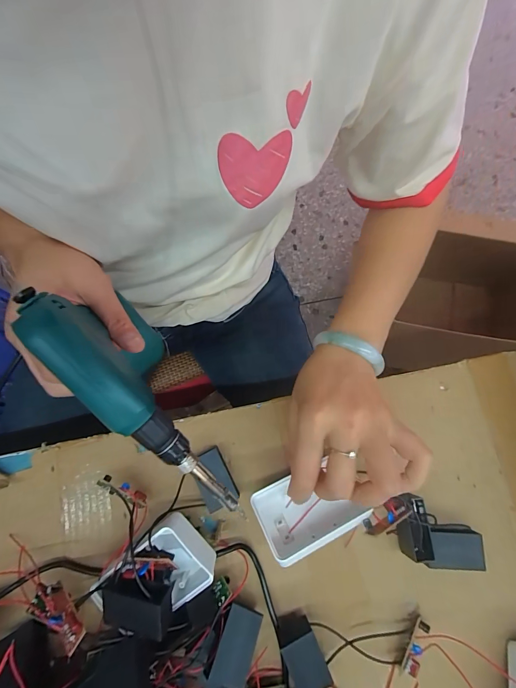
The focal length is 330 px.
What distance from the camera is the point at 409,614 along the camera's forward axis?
283 mm

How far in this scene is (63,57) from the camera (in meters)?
0.17

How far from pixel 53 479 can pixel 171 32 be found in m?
0.34

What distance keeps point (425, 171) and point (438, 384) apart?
19.9cm

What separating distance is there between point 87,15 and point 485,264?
1.25 m

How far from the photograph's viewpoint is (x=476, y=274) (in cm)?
109.0

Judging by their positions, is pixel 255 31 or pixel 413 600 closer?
pixel 255 31

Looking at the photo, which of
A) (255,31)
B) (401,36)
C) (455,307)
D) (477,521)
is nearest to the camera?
(255,31)

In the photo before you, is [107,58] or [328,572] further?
[328,572]

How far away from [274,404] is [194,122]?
0.23 meters

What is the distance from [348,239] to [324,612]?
1150 mm

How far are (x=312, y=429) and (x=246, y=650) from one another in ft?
0.62

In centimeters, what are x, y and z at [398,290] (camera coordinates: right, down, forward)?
(13.3, -5.1, 30.8)

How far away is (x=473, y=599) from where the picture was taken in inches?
11.28

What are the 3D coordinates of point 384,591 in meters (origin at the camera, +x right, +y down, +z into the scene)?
(0.111, 0.217, 0.285)

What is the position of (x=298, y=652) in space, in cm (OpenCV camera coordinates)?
(3.1, 23.9, 25.3)

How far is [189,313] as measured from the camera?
389mm

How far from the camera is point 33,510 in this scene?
11.56 inches

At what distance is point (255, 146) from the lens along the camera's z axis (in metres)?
0.20

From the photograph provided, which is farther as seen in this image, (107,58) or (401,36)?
(401,36)

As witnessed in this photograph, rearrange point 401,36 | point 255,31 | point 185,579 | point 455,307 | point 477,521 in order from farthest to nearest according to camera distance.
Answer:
point 455,307 → point 477,521 → point 185,579 → point 401,36 → point 255,31

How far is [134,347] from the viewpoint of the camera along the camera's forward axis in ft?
0.80

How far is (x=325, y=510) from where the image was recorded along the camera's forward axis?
0.905 ft
